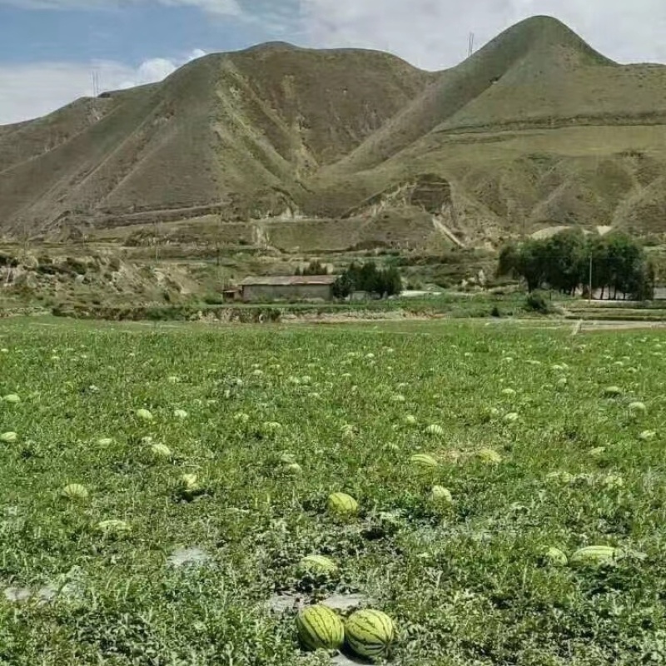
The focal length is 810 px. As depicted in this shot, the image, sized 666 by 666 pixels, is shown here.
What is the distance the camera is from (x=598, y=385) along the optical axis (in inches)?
587

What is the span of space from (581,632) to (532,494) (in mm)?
2578

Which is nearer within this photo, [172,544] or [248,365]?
[172,544]

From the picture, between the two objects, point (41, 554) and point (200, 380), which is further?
point (200, 380)

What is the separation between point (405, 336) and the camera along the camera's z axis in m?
29.0

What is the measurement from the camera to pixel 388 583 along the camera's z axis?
19.2 ft

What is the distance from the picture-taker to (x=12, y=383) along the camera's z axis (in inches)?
558

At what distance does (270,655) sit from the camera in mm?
4902

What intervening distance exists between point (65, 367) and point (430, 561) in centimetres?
1206

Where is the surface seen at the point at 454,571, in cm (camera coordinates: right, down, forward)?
(90, 177, 601)

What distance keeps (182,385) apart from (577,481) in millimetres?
8368

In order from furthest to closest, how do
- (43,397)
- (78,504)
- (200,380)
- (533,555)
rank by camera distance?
(200,380) → (43,397) → (78,504) → (533,555)

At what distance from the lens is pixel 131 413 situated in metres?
11.7

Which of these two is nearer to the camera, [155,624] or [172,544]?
[155,624]

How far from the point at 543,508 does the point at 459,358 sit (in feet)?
41.0

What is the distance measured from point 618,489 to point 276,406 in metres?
5.89

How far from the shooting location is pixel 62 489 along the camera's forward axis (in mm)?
7805

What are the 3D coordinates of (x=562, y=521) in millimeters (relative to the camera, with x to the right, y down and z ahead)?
(1985, 1632, 7020)

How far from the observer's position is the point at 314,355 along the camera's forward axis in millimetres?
20531

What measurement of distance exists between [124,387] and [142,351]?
23.1ft

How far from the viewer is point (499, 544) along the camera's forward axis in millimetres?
6410

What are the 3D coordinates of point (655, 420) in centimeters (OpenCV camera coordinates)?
(447, 122, 1124)

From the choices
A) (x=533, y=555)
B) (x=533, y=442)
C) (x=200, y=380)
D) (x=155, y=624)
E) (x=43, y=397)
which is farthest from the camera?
(x=200, y=380)
